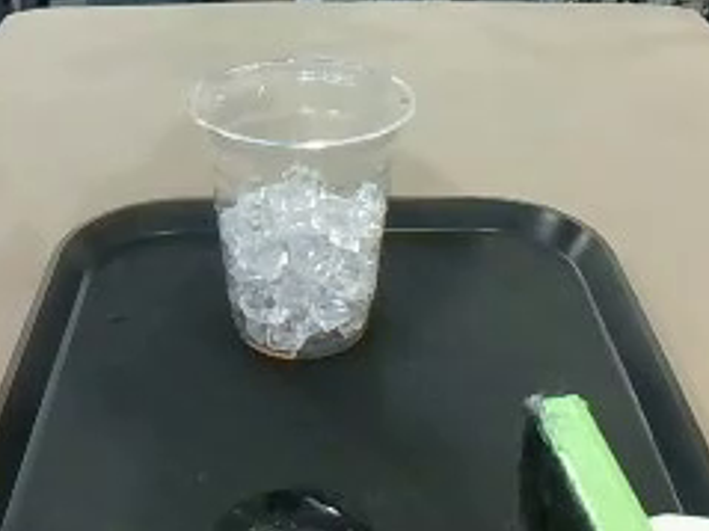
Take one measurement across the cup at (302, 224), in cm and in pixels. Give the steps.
Real size ≈ 12.5 cm
Edges: (302, 60), (302, 357)
Size in pixels = 357 - 60 = 297 px
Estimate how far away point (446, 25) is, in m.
0.83
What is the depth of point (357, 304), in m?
0.44
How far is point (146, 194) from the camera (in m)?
0.59
